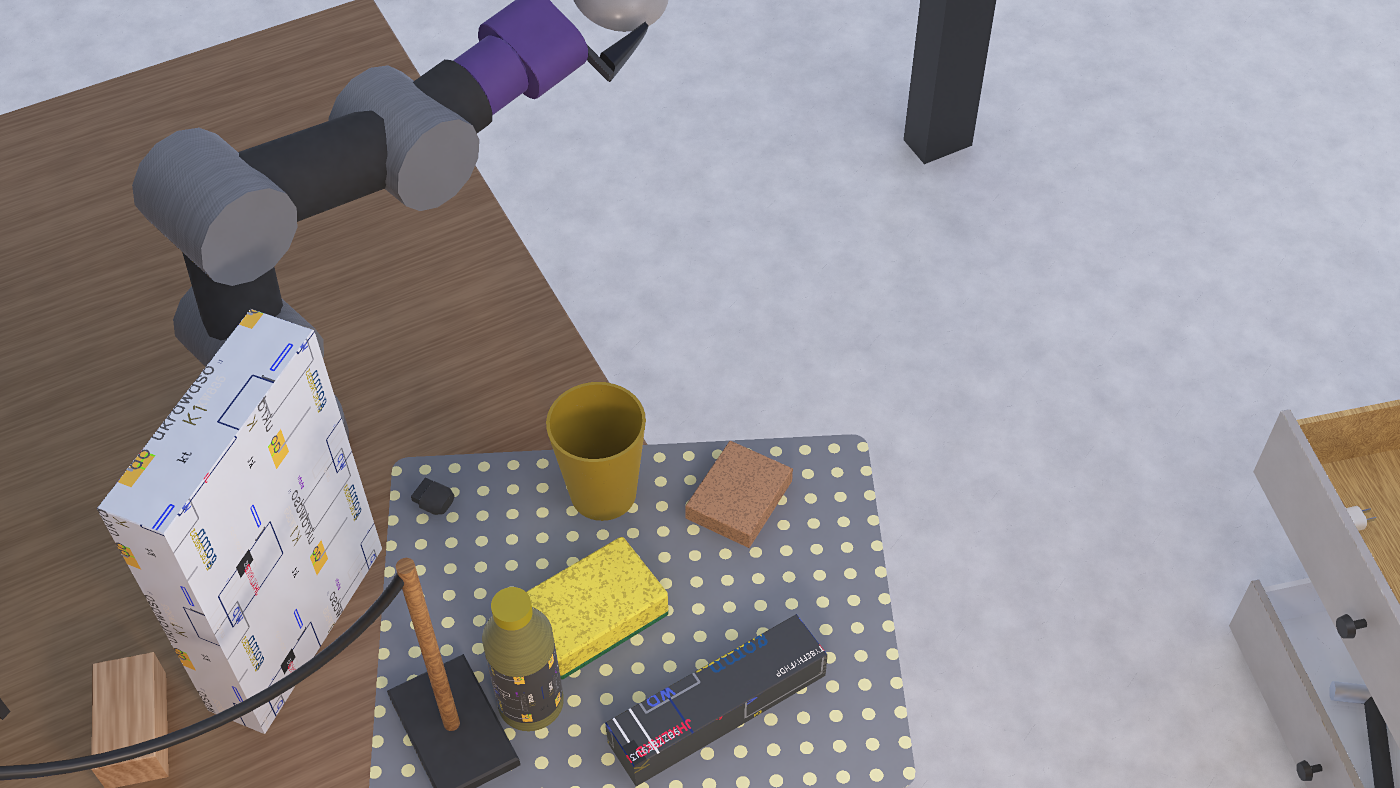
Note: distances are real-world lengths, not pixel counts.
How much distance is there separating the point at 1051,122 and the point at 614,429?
1824 millimetres

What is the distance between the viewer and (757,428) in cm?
261.1

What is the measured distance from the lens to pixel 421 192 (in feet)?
4.442

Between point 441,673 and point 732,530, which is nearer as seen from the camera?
point 441,673

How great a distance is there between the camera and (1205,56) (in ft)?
10.290

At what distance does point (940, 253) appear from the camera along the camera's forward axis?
283.5 cm

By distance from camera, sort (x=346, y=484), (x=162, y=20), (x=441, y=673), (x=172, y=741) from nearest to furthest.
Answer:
1. (x=172, y=741)
2. (x=441, y=673)
3. (x=346, y=484)
4. (x=162, y=20)

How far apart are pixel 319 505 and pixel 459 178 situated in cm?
30.0

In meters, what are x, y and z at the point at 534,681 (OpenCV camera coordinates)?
(-0.128, 0.223, 1.267)

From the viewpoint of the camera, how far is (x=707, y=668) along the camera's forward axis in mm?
1321

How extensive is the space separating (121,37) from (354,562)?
7.119 ft

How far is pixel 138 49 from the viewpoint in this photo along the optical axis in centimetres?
318.3

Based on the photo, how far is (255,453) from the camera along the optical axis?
117.3 centimetres

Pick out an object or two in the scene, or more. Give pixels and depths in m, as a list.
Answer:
- sponge [599, 604]: 1.361 m
- bottle [522, 662]: 1.242 m

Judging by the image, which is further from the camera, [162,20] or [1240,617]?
[162,20]

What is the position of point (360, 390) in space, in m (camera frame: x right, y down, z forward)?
(-0.321, -0.003, 1.546)

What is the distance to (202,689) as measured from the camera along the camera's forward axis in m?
1.308

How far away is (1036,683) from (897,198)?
3.179 feet
